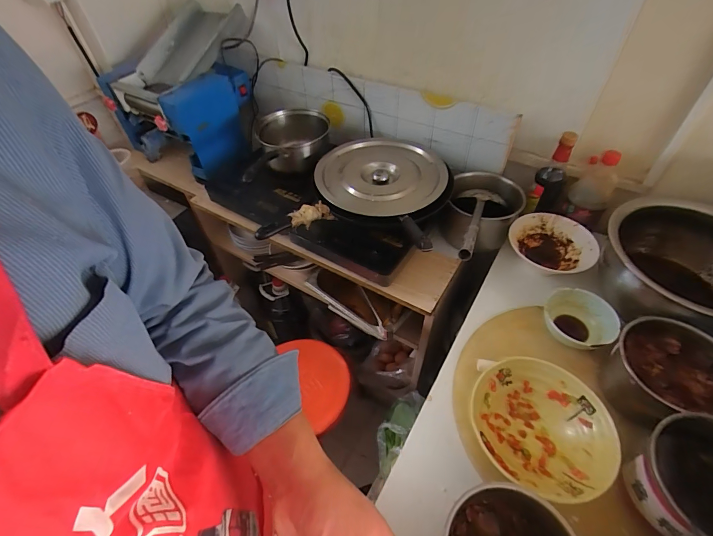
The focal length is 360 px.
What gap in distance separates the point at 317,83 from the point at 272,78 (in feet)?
0.463

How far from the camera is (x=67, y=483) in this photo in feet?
0.547

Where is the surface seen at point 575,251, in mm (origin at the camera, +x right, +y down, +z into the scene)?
(453, -35, 741)

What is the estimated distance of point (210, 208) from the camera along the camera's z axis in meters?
0.934

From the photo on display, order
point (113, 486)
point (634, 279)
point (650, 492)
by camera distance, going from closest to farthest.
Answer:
point (113, 486), point (650, 492), point (634, 279)

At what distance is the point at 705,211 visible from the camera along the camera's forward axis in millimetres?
640

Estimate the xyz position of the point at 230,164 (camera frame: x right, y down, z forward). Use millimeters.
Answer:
(-374, -307, 1055)

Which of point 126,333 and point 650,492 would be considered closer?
point 126,333

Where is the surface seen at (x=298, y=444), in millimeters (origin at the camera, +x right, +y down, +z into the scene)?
(-50, 151, 305)

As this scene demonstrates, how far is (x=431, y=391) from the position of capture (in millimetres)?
615

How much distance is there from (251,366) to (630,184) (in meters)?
0.787

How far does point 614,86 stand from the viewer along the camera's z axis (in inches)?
26.32

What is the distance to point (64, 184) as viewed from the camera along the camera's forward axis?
189mm

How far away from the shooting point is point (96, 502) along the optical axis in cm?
17.7

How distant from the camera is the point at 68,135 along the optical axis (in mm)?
197

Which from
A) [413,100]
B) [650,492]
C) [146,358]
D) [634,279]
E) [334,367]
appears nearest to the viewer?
[146,358]

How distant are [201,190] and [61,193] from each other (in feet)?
2.957

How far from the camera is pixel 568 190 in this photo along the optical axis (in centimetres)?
74.5

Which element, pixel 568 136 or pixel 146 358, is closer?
pixel 146 358

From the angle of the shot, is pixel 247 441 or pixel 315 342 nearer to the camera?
pixel 247 441

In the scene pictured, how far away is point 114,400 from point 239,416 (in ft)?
0.449

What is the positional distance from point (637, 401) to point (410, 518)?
37.6cm

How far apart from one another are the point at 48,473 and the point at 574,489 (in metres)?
0.548
